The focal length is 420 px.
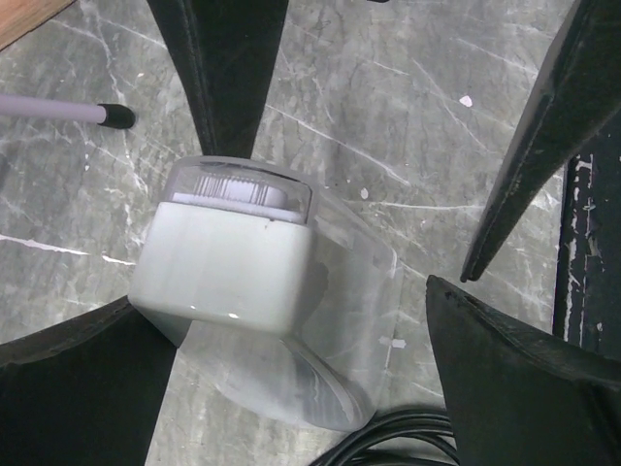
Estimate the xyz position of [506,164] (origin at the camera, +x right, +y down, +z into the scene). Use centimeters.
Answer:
(4.8, -1.7, 10.1)

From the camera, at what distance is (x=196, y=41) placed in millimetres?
114

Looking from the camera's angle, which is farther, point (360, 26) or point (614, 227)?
point (360, 26)

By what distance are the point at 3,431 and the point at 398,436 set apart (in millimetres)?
224

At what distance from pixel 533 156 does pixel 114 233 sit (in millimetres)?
305

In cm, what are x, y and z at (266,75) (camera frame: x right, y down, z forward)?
(-1.6, -5.6, 14.9)

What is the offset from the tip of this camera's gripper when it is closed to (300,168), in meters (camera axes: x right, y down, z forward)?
(-0.006, -0.067, 0.167)

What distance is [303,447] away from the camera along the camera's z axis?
0.257 m

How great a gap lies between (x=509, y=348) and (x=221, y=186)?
7.1 centimetres

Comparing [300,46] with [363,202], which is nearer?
[363,202]

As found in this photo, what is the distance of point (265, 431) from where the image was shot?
0.863 feet

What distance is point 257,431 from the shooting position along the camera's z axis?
0.865 feet

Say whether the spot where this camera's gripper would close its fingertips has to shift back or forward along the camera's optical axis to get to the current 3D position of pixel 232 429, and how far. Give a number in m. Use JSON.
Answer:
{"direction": "forward", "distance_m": 0.117}

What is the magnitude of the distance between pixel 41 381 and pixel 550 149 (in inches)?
4.36

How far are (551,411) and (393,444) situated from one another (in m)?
0.206

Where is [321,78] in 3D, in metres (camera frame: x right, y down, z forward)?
(0.009, -0.125, 0.338)

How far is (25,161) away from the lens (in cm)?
35.8

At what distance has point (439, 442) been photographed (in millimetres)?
240

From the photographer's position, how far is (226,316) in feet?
0.283

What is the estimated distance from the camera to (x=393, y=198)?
297 millimetres

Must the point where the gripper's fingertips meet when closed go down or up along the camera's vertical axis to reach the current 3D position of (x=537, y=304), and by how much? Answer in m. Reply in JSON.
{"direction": "down", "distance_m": 0.027}

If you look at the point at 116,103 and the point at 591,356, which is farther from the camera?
the point at 116,103

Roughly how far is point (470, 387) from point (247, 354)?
0.056 meters

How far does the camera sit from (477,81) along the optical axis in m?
0.316

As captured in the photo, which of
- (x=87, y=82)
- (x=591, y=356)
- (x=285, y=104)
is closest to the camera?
(x=591, y=356)

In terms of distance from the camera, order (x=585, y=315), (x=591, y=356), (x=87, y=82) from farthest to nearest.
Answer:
(x=87, y=82), (x=585, y=315), (x=591, y=356)

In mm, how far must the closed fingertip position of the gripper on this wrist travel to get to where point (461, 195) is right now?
183
